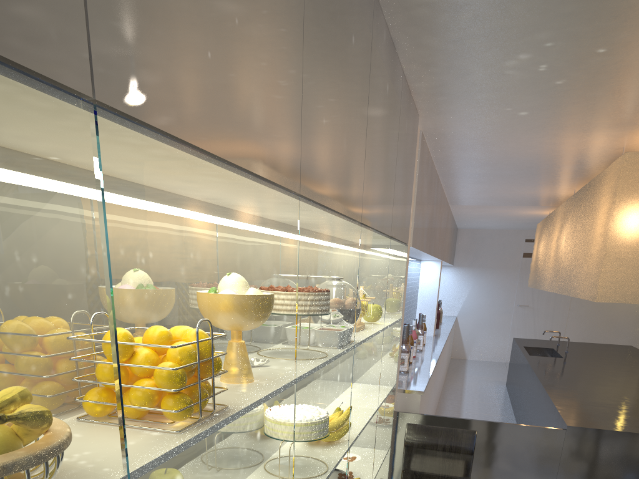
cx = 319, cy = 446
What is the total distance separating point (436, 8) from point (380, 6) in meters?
0.09

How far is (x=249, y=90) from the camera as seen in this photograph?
0.44 meters

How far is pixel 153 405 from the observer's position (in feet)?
1.17

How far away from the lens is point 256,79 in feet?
1.46

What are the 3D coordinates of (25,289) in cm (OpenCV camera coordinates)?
(-14, -7, 24)

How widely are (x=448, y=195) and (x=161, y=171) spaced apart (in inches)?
114

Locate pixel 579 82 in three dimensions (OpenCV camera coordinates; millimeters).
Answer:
(574, -804, 1134)

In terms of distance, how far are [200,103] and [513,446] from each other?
1545mm

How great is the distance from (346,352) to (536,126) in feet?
3.65

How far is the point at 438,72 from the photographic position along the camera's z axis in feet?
3.65

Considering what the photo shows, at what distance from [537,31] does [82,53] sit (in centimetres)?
98

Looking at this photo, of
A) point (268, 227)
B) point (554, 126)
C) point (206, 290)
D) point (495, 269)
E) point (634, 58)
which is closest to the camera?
point (206, 290)

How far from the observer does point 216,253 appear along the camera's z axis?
0.42 metres

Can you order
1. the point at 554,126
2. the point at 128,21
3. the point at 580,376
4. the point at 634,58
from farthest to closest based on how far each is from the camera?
the point at 580,376, the point at 554,126, the point at 634,58, the point at 128,21

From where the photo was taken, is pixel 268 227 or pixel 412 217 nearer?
pixel 268 227

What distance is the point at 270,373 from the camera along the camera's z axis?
22.3 inches

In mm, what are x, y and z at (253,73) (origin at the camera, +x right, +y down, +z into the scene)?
(-56, -318, 439)

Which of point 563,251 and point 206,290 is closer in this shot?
point 206,290

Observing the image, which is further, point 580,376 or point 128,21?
point 580,376

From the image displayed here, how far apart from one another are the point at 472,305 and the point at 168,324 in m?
5.13

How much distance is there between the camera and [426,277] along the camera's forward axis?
329cm

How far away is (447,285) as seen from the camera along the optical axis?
16.6ft

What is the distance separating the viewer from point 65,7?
9.6 inches
